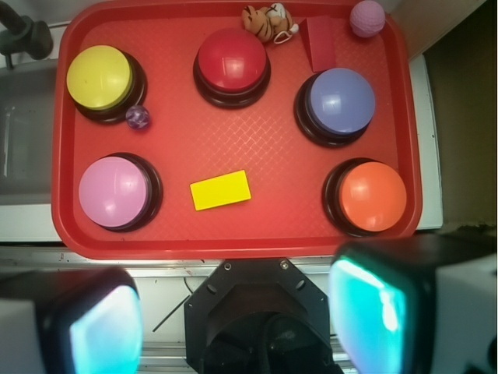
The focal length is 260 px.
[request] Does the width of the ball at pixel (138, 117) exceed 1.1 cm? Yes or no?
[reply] yes
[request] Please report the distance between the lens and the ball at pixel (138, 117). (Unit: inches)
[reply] 10.2 in
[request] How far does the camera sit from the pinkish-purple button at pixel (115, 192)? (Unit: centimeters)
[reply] 24.9 cm
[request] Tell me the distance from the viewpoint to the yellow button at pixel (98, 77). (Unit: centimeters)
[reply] 25.1 cm
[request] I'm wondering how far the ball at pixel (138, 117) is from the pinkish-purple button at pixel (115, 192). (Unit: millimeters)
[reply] 79 mm
